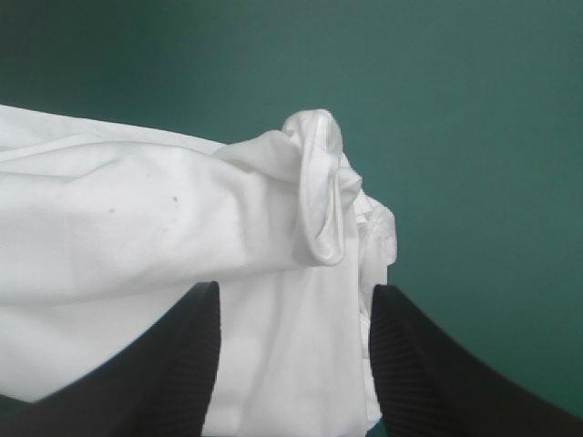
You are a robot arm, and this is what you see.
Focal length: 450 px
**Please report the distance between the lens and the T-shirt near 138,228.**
7.2 in

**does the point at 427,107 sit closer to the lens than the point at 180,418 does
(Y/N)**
N

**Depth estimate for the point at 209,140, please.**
9.3 in

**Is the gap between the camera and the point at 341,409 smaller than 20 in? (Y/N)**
Y

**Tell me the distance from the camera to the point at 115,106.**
9.3 in

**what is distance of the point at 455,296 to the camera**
9.4 in

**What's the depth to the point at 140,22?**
9.2 in

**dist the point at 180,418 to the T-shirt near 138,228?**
4.3 in

